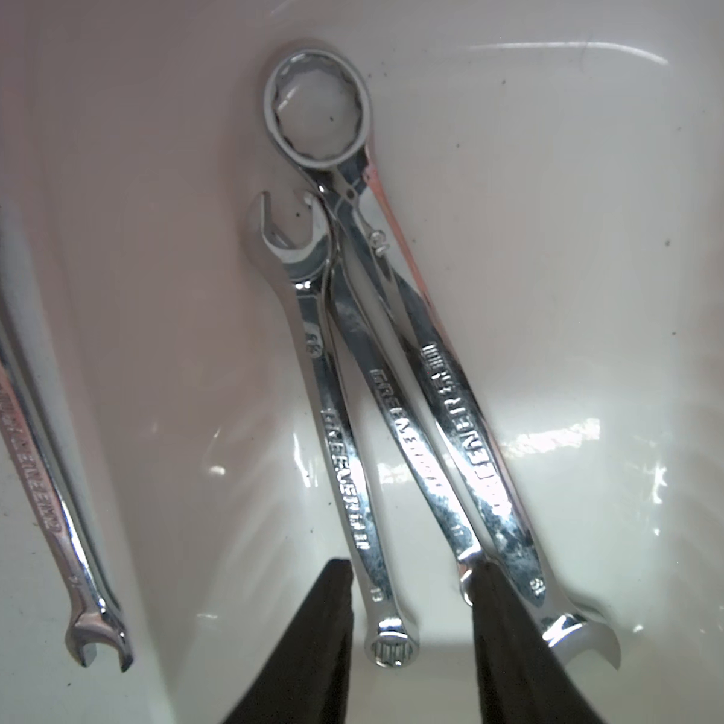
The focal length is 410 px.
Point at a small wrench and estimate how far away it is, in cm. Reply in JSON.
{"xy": [298, 277], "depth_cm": 12.6}
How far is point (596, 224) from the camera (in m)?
0.121
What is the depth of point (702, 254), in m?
0.121
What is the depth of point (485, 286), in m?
0.127
